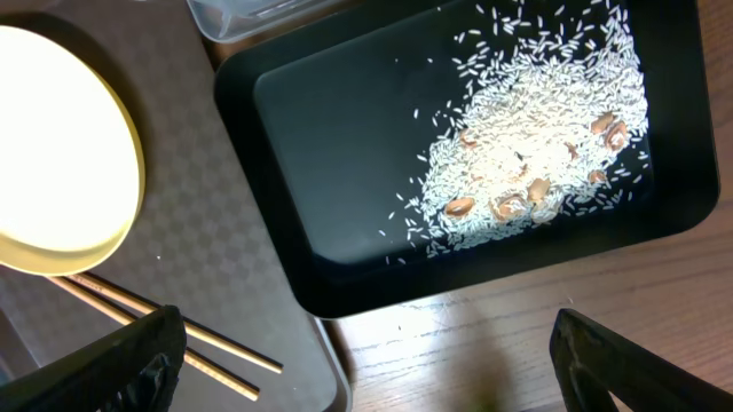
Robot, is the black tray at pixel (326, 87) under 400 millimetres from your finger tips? Yes
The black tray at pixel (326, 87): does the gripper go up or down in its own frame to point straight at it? Up
